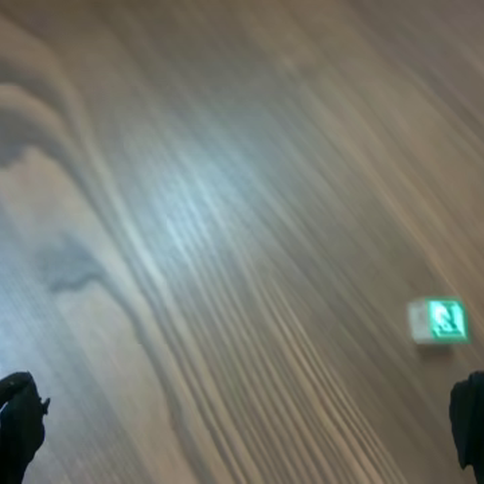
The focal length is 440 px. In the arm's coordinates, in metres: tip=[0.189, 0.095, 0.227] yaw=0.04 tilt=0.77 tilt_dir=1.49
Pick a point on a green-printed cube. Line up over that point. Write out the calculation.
Green-printed cube: pixel (436, 313)
Where the gripper would land: (212, 385)
Error right in the picture ≈ 0.166 m
Error up in the picture ≈ 0.053 m
Picture right, in the arm's axes = (cos(yaw), sin(yaw)) = (cos(0.04), sin(0.04)) = (0.999, 0.040)
Picture up, in the arm's axes = (-sin(yaw), cos(yaw)) = (-0.040, 0.999)
Move = error right · picture right + error up · picture up = 0.166 · (0.999, 0.040) + 0.053 · (-0.040, 0.999) = (0.164, 0.060) m
New position = tip + move = (0.189, 0.095) + (0.164, 0.060) = (0.353, 0.155) m
Distance to move = √(0.164² + 0.060²) = 0.175 m
Lined up before the move (within 0.02 m)? 0.175 ≥ 0.02, so no
